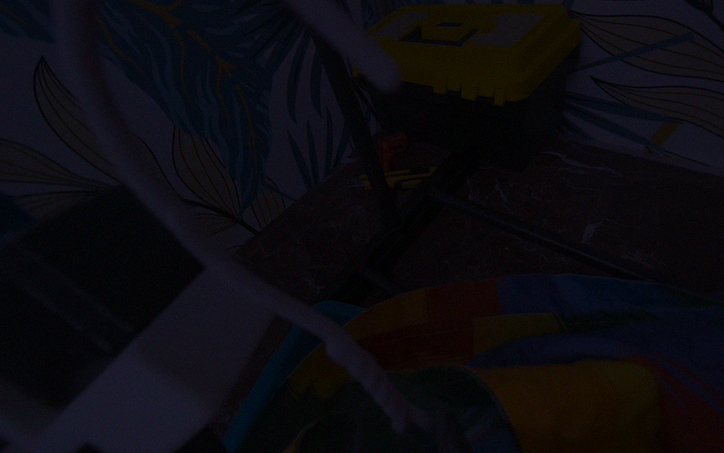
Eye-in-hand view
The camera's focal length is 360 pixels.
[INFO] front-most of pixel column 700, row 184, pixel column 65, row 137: Pixel column 700, row 184
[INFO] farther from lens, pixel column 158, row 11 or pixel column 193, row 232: Pixel column 158, row 11
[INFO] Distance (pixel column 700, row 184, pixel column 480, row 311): 16.2 inches
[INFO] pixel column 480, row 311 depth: 9.9 inches
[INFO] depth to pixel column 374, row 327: 10.5 inches
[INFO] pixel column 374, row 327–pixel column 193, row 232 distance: 8.0 inches
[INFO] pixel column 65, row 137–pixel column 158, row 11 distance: 7.9 inches
